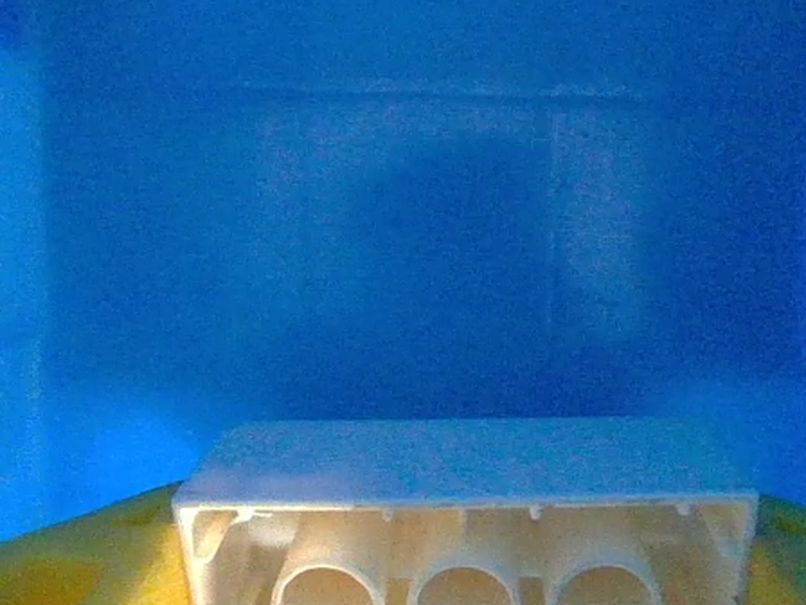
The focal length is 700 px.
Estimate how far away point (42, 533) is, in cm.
7.6
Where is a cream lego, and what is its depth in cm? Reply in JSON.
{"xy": [466, 461], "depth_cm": 8.2}
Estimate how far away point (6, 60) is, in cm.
10.3
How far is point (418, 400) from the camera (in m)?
0.116
